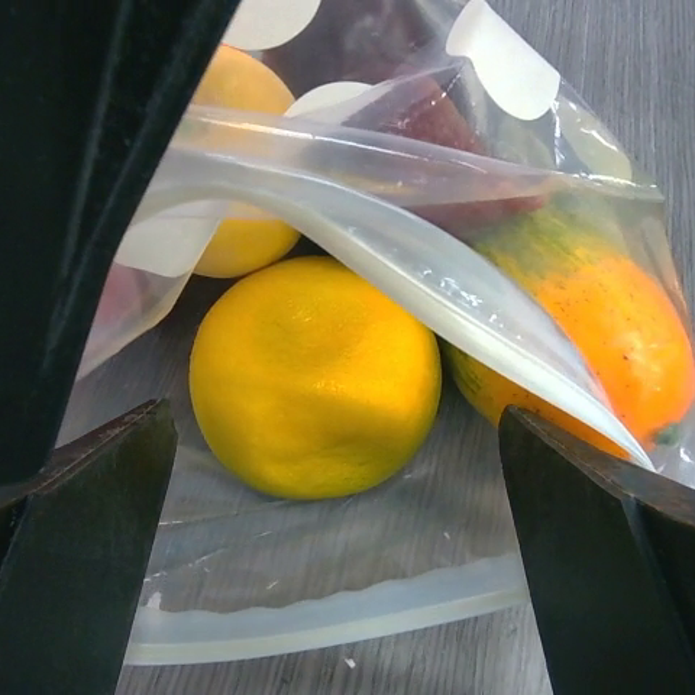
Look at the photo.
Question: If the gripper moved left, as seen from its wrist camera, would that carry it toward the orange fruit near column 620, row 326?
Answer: no

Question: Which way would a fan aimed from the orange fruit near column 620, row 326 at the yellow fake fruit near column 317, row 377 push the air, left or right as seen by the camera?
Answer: left

